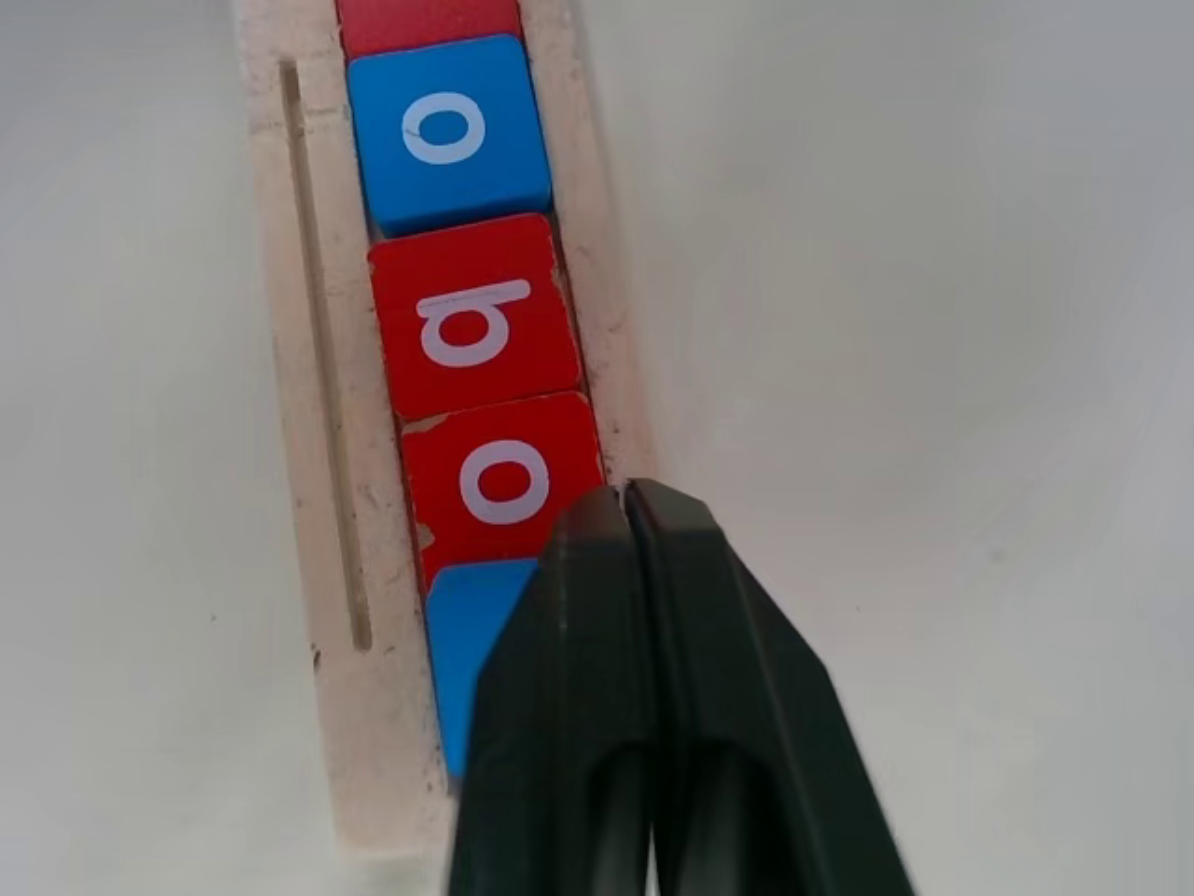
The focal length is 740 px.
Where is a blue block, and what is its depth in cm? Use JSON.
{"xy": [450, 139], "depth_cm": 11.8}
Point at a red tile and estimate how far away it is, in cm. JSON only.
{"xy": [495, 471], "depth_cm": 10.8}
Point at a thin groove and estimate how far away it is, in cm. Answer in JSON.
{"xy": [291, 94], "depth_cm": 12.6}
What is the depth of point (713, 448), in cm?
13.6
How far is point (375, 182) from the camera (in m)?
0.116
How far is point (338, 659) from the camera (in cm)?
11.6
